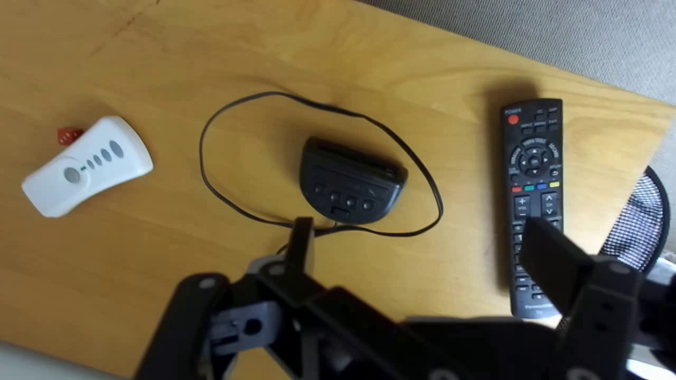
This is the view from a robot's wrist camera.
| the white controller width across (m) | 0.05 |
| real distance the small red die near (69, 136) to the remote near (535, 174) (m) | 0.44 |
